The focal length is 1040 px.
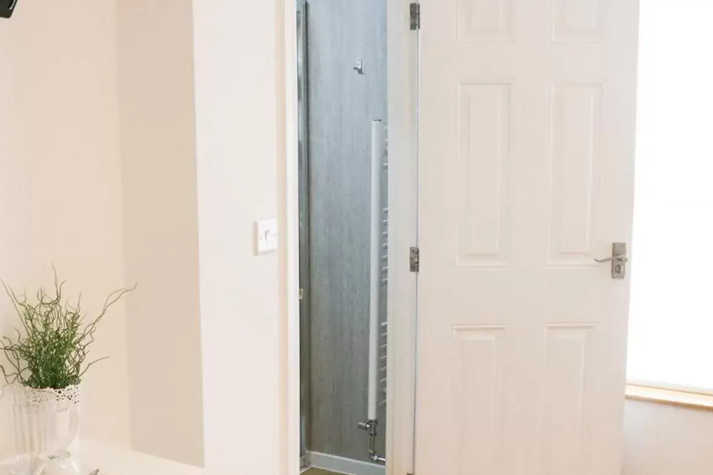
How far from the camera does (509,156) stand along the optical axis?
11.5ft

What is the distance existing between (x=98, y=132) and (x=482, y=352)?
5.31ft

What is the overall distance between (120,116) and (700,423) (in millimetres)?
2318

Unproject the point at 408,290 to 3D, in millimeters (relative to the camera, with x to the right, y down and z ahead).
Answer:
(175, 182, 3560)

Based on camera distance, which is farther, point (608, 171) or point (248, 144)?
point (608, 171)

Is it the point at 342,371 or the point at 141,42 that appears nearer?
the point at 141,42

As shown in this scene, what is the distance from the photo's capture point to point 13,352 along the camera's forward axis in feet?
7.55

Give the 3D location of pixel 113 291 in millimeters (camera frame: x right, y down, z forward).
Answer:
(-609, 135, 2581)

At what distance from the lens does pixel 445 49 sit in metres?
3.44

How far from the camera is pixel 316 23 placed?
4.24 m

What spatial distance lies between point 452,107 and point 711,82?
3.10 feet

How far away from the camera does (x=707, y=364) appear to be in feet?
12.5

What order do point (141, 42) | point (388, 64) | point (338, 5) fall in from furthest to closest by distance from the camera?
1. point (338, 5)
2. point (388, 64)
3. point (141, 42)

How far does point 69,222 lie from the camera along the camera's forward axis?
2452 millimetres

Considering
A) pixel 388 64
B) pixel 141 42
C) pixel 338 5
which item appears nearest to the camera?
pixel 141 42

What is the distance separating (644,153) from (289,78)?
1.61 m

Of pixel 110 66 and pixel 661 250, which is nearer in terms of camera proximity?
pixel 110 66

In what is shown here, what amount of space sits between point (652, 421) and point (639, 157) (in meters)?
0.94

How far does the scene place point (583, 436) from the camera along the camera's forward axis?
362 cm

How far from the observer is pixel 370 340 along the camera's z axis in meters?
4.26

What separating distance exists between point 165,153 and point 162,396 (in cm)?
61

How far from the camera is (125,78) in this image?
8.37 feet

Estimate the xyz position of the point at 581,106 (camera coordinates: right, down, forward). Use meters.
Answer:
(0.73, -0.43, 3.53)
